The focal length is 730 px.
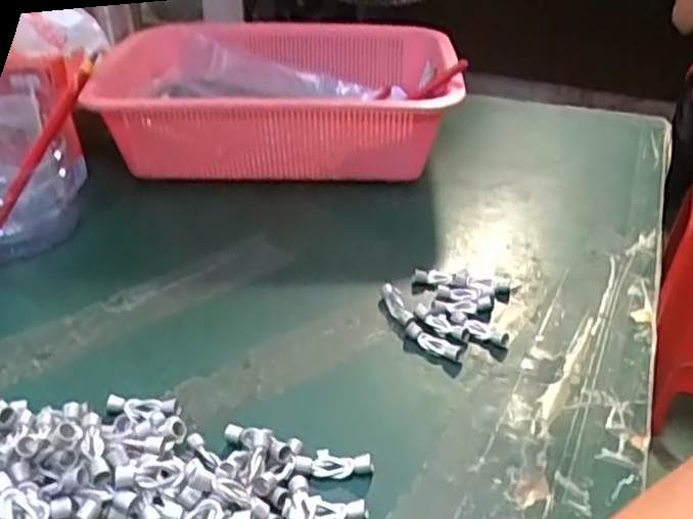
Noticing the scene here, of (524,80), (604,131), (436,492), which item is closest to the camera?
(436,492)

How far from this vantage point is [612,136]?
0.702m

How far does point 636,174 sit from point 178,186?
398 mm

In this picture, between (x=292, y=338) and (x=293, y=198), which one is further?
(x=293, y=198)

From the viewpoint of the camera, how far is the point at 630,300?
473 millimetres

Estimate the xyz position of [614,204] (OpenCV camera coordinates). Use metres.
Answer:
(0.216, -0.044, 0.589)

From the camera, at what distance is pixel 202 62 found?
678mm

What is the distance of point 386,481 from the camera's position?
0.341 metres

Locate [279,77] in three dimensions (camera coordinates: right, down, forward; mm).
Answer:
(-61, -167, 671)

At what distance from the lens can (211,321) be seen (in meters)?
0.448

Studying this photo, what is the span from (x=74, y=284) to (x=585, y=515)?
0.344 meters

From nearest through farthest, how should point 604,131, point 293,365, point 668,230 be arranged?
point 293,365 → point 604,131 → point 668,230

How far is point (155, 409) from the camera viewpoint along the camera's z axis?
0.378 meters

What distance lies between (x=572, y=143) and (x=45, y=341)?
49.9 cm

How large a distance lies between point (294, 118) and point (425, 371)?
8.84 inches

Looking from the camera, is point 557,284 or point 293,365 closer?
point 293,365

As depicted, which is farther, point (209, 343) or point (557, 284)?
point (557, 284)

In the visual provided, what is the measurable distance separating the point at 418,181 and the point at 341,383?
0.239 m

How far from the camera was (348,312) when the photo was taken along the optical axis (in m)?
0.455

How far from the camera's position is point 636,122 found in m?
0.713

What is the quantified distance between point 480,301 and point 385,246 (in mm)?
93

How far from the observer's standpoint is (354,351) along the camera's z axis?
0.419 meters

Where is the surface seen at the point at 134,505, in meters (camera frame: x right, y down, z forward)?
(-0.088, 0.102, 0.304)
